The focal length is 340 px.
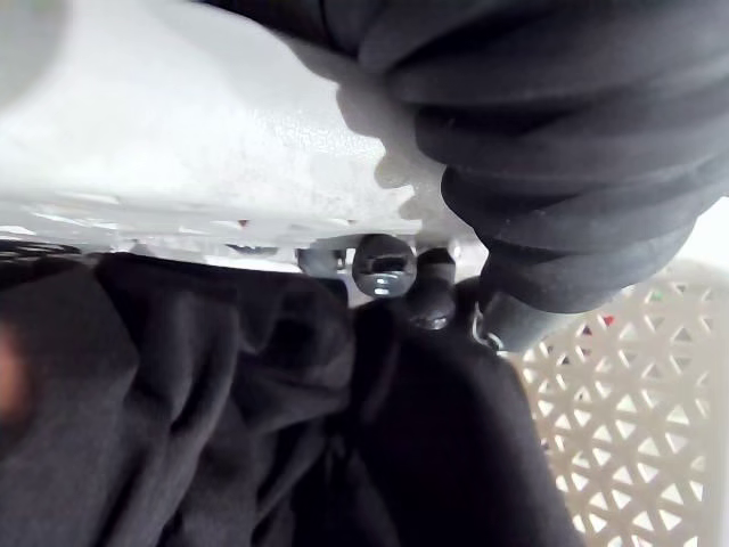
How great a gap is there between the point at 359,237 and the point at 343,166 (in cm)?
3.3

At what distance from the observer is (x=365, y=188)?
76 millimetres

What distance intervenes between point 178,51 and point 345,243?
59 mm

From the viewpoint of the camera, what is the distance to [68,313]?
84mm

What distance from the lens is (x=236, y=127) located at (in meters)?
0.07

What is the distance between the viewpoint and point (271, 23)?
0.06m

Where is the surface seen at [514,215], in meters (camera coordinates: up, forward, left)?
(0.014, 0.068, -0.027)

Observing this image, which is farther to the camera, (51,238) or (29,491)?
(51,238)

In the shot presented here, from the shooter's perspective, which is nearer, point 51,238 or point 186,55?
point 186,55

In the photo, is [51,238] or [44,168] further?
[51,238]

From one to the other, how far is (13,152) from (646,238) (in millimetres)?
116

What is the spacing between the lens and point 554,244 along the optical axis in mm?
66

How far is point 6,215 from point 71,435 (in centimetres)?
6.2

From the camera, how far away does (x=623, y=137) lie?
1.89 inches

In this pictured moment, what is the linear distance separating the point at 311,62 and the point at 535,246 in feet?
0.18

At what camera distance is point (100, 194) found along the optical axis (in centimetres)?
7.4

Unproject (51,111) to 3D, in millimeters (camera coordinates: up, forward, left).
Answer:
(32, 62, 59)

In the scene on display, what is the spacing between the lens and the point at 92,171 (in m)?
0.07

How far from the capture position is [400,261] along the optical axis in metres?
0.10

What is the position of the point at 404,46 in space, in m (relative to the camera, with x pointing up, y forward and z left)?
(0.037, 0.053, -0.005)
